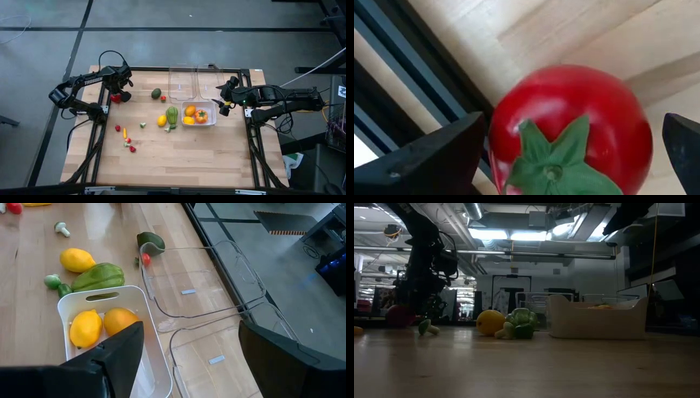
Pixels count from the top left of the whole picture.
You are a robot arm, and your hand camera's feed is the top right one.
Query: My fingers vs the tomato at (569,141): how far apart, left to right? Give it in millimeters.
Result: Left by 4 millimeters
